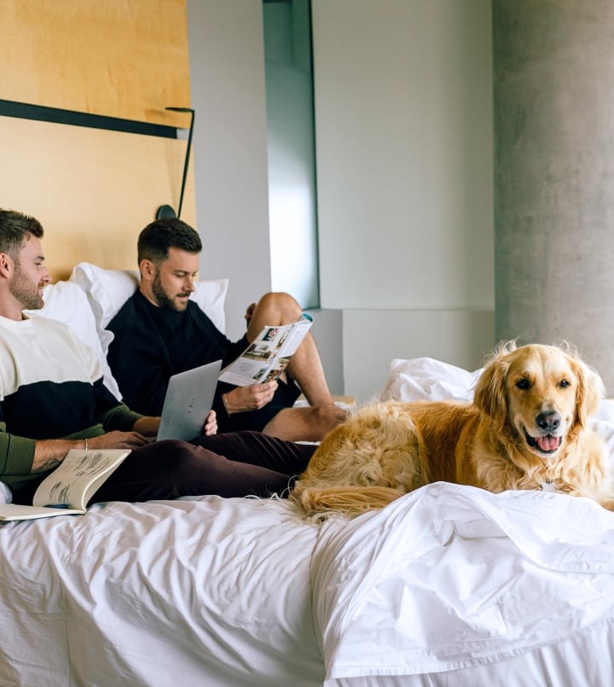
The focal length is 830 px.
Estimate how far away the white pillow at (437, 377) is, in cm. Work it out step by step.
Edge pixels: (388, 379), (477, 380)
Actual size ~ 32.1 cm
Size in the image = sqrt((477 - 388)**2 + (380 - 379)**2) = 89 px
Distance from the camera = focal length * actual size / size in the image = 830 * 32.1 / 89 = 299.4 cm
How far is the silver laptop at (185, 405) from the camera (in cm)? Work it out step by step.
Edge pixels: (221, 360), (157, 440)
Actual size ~ 28.6 cm
Size in the image = sqrt((221 - 157)**2 + (440 - 360)**2) = 102 px
Distance from the camera = focal length * actual size / size in the image = 830 * 28.6 / 102 = 232.7 cm
